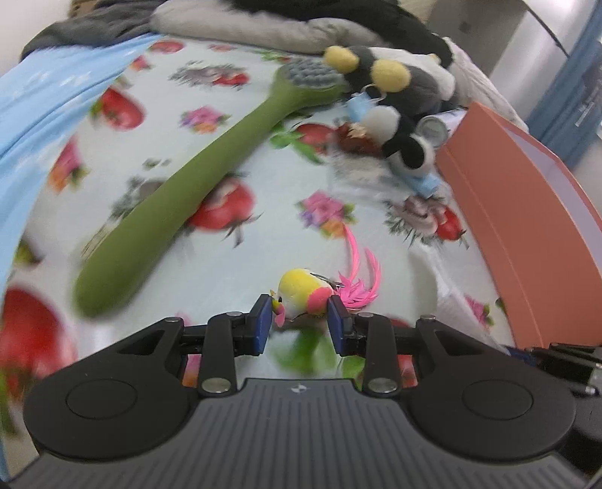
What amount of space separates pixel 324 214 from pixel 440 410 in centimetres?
21.8

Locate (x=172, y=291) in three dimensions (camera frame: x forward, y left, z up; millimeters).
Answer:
(175, 87, -37)

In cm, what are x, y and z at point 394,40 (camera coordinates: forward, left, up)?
(51.2, -21.6, 45.6)

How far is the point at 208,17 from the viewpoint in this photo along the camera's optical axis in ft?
1.49

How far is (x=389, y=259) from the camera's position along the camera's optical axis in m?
0.25

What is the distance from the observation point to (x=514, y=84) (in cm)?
147.1

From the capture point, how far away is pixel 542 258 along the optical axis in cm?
20.8

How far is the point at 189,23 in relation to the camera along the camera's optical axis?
44.1 cm

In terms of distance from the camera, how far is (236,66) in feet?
1.32

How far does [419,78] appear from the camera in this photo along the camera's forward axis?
13.75 inches

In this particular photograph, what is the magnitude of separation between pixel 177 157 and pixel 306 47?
43.9cm

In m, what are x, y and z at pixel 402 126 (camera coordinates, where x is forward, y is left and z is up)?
(0.308, -0.123, 0.133)

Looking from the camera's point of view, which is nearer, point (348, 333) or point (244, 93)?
point (348, 333)

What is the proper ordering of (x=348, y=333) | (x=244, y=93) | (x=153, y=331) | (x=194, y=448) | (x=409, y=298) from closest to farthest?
(x=194, y=448) → (x=153, y=331) → (x=348, y=333) → (x=409, y=298) → (x=244, y=93)

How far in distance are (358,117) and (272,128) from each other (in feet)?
0.39

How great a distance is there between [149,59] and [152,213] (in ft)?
1.12

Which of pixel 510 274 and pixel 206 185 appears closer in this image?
pixel 206 185

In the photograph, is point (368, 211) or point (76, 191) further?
point (368, 211)

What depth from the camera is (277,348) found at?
0.17m

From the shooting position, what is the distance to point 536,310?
0.20 m

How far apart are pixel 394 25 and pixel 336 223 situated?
22.00 inches

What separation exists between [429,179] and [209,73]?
35.5 cm

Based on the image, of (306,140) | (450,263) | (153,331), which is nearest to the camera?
(153,331)
